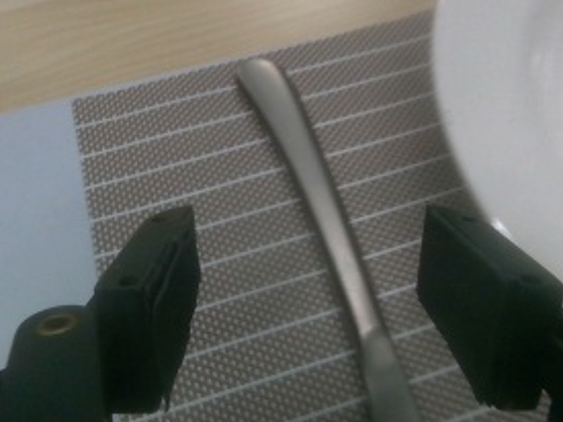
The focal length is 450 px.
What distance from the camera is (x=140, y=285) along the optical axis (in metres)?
0.070

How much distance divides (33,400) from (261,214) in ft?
0.324

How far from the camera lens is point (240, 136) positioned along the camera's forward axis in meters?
0.158

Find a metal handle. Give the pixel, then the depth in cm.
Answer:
(324, 220), 14.5 cm

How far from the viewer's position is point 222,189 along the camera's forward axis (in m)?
0.150

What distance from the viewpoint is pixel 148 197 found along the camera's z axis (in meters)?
0.149

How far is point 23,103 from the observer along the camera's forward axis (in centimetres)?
19.1

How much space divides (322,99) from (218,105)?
38 mm

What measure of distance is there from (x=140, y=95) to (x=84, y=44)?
65 millimetres

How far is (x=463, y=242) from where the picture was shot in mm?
83

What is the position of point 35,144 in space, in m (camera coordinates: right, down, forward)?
(-0.089, -0.024, 0.157)

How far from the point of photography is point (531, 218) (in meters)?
0.113

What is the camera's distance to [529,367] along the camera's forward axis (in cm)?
7.2

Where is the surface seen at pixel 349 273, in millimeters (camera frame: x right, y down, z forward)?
(21, 19, 138)

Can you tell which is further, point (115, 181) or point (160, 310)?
point (115, 181)

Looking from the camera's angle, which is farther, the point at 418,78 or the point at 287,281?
the point at 418,78

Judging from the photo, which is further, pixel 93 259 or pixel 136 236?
pixel 93 259

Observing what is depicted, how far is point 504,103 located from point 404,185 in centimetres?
3.8
